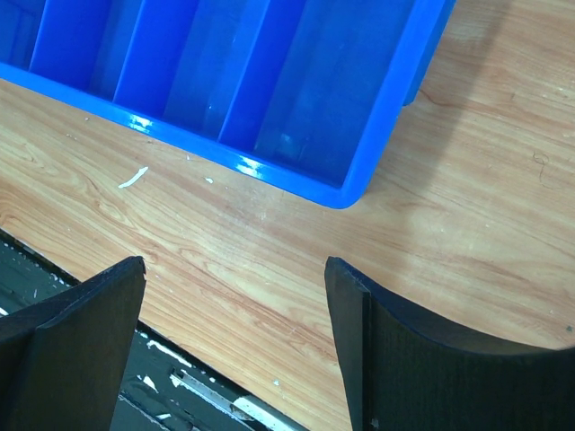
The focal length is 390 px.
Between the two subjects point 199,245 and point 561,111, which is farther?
point 199,245

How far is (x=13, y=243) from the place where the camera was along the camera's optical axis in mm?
361

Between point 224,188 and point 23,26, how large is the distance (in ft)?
0.792

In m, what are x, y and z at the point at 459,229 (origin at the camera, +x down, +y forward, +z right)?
(0.009, 0.258, 0.109)

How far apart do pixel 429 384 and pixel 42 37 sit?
12.65 inches

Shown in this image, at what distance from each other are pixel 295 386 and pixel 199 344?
0.082 m

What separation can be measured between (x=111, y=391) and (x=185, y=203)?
208 millimetres

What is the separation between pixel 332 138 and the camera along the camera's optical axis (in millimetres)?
272

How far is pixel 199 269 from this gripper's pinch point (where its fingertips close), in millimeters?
168

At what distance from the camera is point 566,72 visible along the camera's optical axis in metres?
0.240

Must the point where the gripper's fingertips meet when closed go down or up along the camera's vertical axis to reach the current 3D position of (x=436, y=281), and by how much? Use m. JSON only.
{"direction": "down", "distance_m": 0.025}

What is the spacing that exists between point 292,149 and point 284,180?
0.286 feet

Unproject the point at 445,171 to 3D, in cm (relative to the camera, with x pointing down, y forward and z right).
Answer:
(-2.8, 25.8, 10.0)

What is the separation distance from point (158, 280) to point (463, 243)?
9.09 inches

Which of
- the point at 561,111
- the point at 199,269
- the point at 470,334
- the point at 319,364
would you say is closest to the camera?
the point at 470,334

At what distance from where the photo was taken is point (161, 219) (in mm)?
313

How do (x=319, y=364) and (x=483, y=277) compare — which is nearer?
(x=483, y=277)

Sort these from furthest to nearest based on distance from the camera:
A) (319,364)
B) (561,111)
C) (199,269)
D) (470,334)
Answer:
(199,269) > (319,364) > (561,111) > (470,334)

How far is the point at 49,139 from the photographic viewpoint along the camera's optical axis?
1.110ft

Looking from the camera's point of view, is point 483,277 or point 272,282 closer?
point 483,277

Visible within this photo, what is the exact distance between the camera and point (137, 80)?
0.258 metres

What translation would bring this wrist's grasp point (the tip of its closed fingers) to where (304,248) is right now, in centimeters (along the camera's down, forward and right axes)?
(0.5, 13.7, 3.2)

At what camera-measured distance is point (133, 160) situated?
0.317 m

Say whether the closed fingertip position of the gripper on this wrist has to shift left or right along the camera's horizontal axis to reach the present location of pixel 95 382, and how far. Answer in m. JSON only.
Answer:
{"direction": "left", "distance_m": 0.030}

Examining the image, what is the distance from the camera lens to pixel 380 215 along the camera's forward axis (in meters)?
0.270

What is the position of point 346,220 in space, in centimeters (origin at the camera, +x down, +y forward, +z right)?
(0.3, 27.6, 4.0)

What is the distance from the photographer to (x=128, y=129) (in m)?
0.317
